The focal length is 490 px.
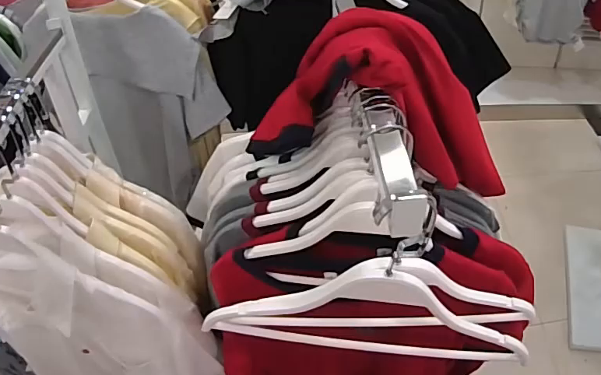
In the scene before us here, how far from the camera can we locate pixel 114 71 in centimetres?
85.1

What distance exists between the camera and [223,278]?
59.2 centimetres

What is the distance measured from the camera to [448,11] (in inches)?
27.70

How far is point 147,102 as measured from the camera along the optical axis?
87.5 cm

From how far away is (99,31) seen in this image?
80.3 cm

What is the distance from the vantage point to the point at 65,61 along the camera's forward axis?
692mm

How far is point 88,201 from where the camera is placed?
60.4 centimetres

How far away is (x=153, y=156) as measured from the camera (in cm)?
96.3
